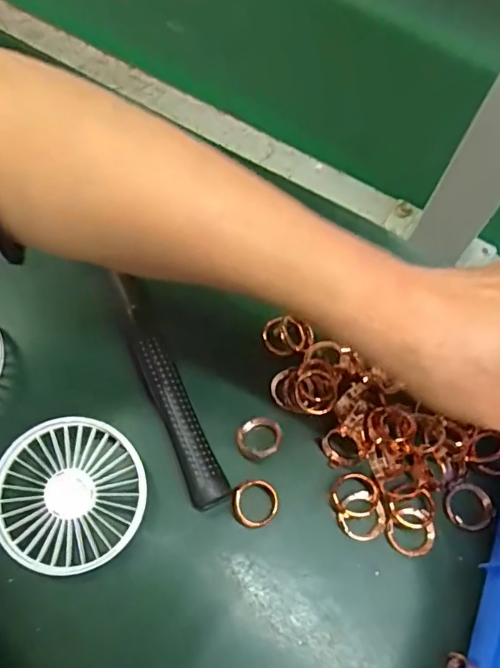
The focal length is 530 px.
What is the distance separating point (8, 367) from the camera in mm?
344

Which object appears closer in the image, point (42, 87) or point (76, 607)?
point (42, 87)

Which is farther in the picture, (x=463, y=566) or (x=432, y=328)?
(x=463, y=566)

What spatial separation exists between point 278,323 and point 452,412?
0.15 m

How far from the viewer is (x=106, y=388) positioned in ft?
1.13

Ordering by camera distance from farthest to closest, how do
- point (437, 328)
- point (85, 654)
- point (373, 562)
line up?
point (373, 562)
point (85, 654)
point (437, 328)

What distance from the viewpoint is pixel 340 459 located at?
1.063 feet

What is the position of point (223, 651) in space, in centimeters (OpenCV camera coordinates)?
(-1.5, 18.2, 27.9)

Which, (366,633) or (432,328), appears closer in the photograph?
(432,328)

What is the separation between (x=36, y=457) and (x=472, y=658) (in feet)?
0.90

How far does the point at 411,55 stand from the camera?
532 millimetres

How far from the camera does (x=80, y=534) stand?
0.949ft

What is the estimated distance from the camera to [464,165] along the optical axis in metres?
0.33

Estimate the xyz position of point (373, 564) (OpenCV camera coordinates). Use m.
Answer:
(0.073, 0.138, 0.299)

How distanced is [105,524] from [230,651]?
0.10 m

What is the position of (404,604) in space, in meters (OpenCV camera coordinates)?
(0.089, 0.157, 0.289)

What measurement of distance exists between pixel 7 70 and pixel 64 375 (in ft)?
0.59

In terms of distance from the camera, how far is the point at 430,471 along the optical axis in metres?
0.32

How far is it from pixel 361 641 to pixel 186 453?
0.483ft

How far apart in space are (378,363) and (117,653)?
0.22 m

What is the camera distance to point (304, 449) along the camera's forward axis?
32.9 cm

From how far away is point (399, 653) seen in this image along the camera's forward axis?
0.905 feet

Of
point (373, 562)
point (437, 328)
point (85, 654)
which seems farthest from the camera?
point (373, 562)
